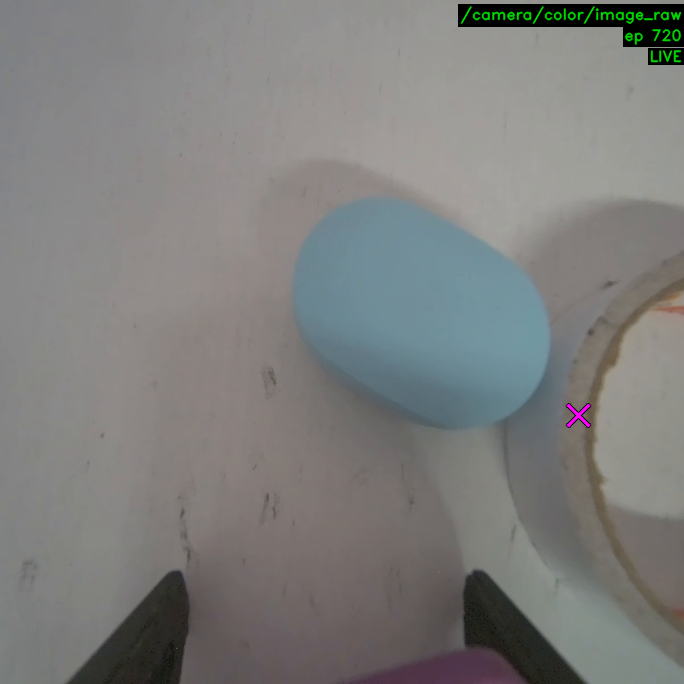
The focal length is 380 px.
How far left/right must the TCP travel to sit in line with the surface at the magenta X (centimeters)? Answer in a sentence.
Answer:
Measured sideways from the fingers, the position of the surface at the magenta X is 5.9 cm to the right.
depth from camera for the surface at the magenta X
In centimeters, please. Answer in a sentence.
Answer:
From where the picture was taken, the surface at the magenta X is about 8.4 cm away.
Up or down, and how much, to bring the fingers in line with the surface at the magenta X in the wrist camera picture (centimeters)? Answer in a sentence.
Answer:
The vertical component of the surface at the magenta X's offset from the gripper axis, in the wrist image, is 4.2 cm up.
